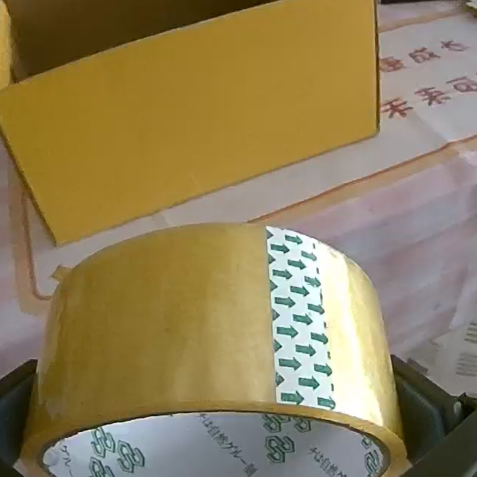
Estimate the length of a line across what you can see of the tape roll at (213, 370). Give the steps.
Actual size ≈ 6.7 cm
Edge pixels: (37, 369), (391, 369)
Size in the image = 391 - 37 = 354 px
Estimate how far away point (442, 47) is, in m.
0.464
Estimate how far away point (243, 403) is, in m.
0.083
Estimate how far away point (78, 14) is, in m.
0.455
